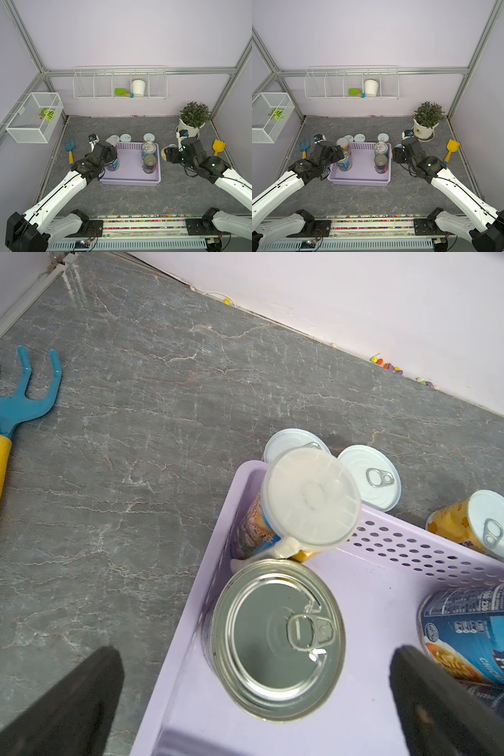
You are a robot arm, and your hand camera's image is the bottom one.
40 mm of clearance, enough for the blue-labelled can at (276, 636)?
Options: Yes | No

No

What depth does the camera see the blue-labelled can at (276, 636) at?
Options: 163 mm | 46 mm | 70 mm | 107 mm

163 mm

